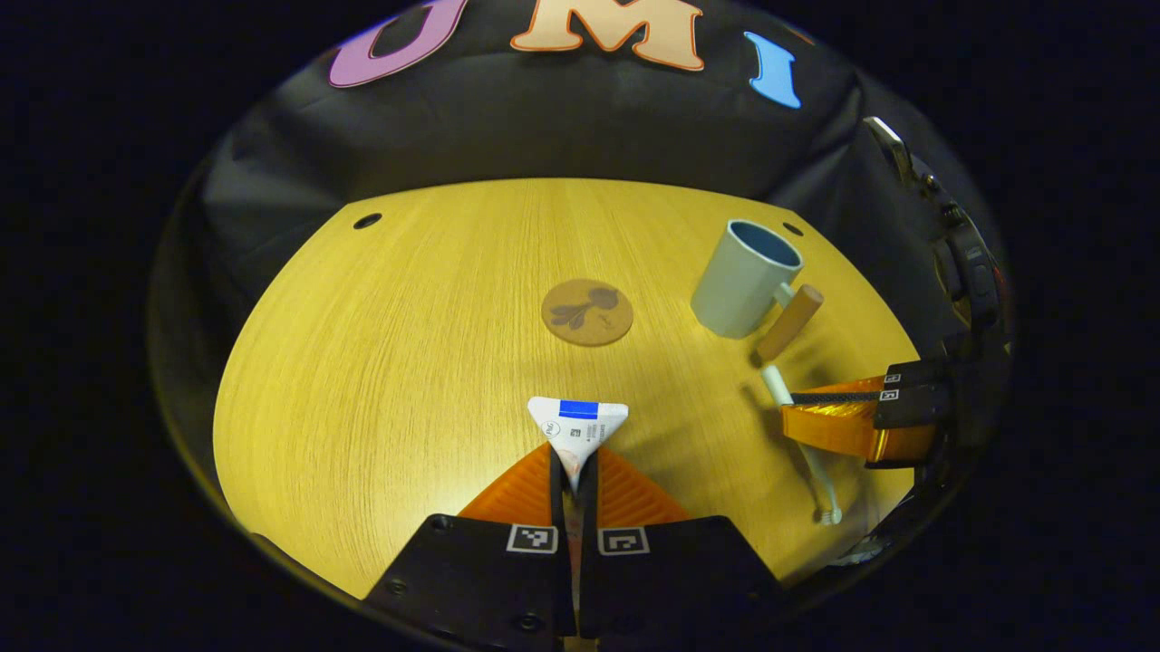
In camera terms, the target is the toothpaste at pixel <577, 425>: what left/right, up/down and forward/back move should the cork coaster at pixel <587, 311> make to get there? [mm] Left by 9 mm, then down by 71 mm, then back by 143 mm
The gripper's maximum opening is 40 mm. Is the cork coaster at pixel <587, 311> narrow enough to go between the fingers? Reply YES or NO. NO
